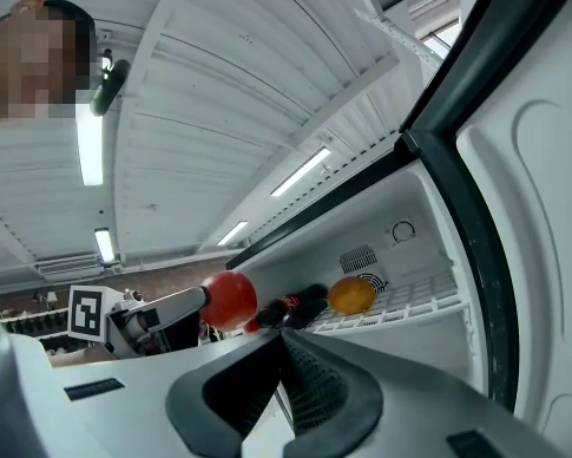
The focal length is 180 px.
(1) Which has the larger distance to the camera, the surface at (x=221, y=309) or the orange fruit at pixel (x=352, y=294)?
Solution: The orange fruit at pixel (x=352, y=294)
(2) Which has the larger distance to the camera, the bottle at pixel (x=295, y=313) or the surface at (x=224, y=248)?
Solution: The surface at (x=224, y=248)
(3) Which has the larger distance to the camera, the surface at (x=216, y=103) or the surface at (x=303, y=171)?
Solution: The surface at (x=303, y=171)
